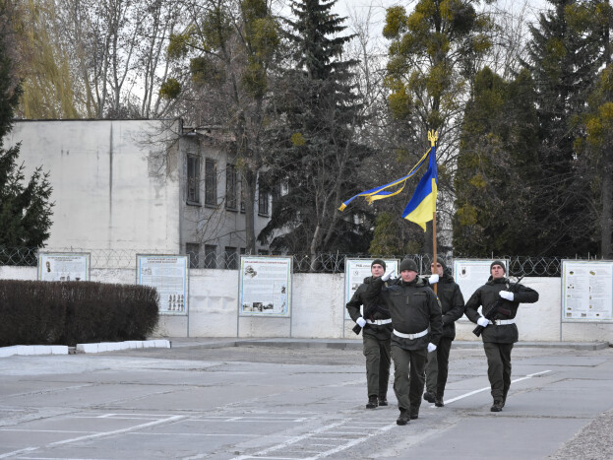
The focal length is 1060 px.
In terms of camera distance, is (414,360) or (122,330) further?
(122,330)

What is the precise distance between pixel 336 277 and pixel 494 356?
16.4m

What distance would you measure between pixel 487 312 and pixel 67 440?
18.1 ft

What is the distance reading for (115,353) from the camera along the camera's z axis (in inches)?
908

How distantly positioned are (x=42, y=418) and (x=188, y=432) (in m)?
2.21

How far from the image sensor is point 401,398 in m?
11.6

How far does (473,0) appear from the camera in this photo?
3627cm

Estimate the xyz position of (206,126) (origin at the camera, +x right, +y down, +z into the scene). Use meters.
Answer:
(-3.69, -3.80, 38.89)

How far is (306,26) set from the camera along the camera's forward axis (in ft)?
142

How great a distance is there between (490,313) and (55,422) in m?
5.39

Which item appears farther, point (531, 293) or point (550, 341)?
point (550, 341)

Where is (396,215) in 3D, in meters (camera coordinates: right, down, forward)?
(3.34, -0.55, 39.34)

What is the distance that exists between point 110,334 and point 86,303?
4.30 ft

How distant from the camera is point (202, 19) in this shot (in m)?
38.6

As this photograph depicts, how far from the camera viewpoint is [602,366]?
2073 cm

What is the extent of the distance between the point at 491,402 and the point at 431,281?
195cm

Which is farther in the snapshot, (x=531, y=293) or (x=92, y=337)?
(x=92, y=337)

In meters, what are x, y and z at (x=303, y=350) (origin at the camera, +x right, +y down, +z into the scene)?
(-0.07, 3.02, 26.60)

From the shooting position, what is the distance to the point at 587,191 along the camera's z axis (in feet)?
143

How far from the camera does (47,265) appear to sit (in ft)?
94.1

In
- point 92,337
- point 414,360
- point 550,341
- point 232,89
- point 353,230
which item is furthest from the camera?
point 353,230

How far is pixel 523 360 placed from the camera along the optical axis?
74.9 feet

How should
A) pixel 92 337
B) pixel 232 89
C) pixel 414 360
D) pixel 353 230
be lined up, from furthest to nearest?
pixel 353 230, pixel 232 89, pixel 92 337, pixel 414 360
